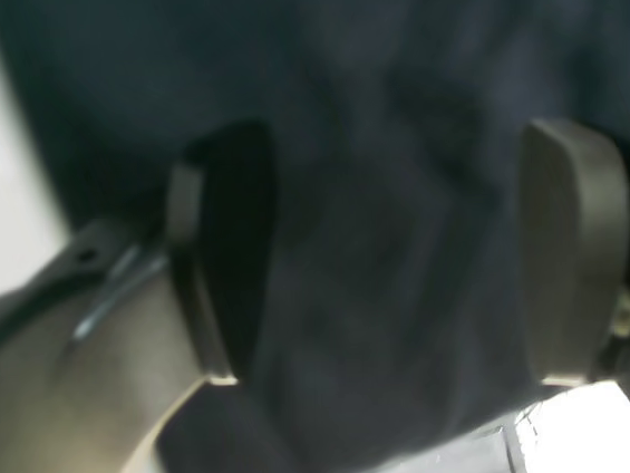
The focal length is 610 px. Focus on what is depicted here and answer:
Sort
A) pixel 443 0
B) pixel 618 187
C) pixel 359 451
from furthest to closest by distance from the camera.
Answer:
pixel 359 451 > pixel 443 0 > pixel 618 187

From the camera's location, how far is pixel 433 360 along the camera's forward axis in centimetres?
14.8

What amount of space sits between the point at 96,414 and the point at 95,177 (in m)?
0.057

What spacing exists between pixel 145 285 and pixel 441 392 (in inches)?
3.62

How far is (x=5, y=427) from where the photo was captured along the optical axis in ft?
0.223

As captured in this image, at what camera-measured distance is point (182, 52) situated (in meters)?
0.114

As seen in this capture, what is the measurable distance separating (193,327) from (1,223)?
0.056m

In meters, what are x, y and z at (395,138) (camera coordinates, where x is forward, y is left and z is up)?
(0.125, -0.017, 0.020)

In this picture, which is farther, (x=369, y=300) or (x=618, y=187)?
(x=369, y=300)

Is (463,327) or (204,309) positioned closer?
(204,309)

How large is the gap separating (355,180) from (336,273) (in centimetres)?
2.2

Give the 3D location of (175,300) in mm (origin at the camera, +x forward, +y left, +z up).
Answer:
(91, 19, -9)

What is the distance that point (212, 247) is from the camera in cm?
9.2

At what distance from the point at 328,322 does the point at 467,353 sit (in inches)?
1.42

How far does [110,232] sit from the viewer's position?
8.8 cm

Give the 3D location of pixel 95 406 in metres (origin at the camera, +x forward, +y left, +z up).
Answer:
(0.080, 0.026, -0.020)

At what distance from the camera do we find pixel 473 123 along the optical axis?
0.125 meters

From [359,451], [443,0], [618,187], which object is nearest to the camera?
[618,187]

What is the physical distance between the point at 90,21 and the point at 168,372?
0.206 feet

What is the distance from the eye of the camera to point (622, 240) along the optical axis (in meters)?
0.076

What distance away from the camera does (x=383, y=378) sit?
14.8 centimetres

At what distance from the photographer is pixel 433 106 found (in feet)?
0.404

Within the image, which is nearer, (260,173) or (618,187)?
(618,187)
